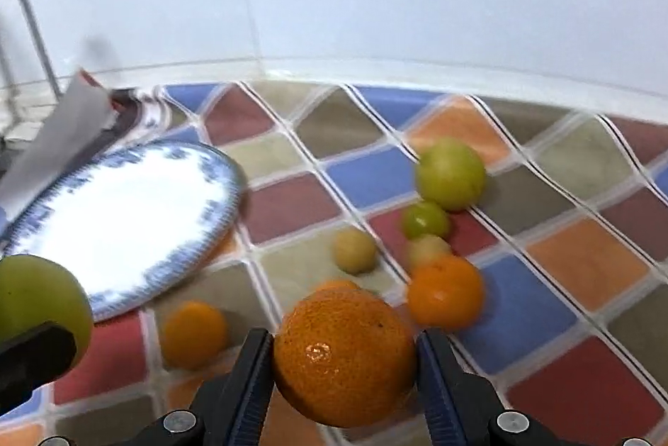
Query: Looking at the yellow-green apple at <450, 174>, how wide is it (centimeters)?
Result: 4.9 cm
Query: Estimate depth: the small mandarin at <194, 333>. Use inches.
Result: 8.2 in
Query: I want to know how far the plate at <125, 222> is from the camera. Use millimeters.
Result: 323 mm
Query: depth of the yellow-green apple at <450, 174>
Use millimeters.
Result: 275 mm
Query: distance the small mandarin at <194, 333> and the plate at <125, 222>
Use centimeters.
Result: 16.3 cm
